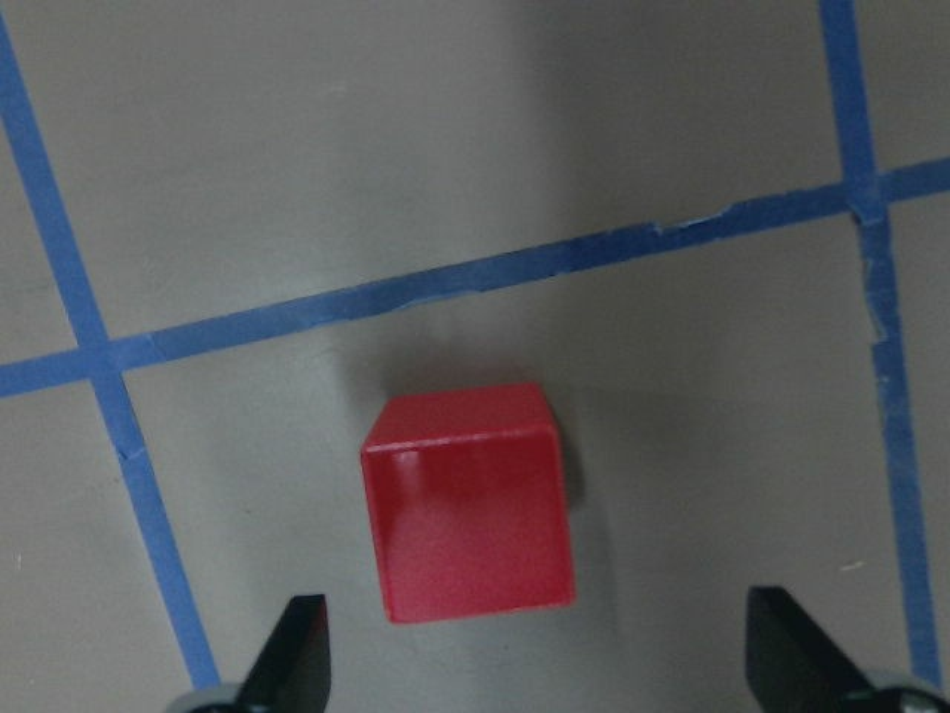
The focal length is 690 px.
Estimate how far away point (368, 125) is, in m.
0.199
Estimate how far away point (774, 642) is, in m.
0.132
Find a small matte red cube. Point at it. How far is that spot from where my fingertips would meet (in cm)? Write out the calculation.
Where the fingertips would meet: pixel (532, 606), depth ≈ 16.0 cm
Small matte red cube: pixel (463, 476), depth ≈ 16.9 cm
Forward = object depth - fingertip depth = 16.9 - 16.0 = 0.9 cm
Right of the fingertips ≈ -1.6 cm
Down from the fingertips ≈ -2.9 cm
Distance = √(forward² + right² + down²) = √(0.9² + (-1.6)² + (-2.9)²) = 3.4 cm
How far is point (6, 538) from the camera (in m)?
0.223
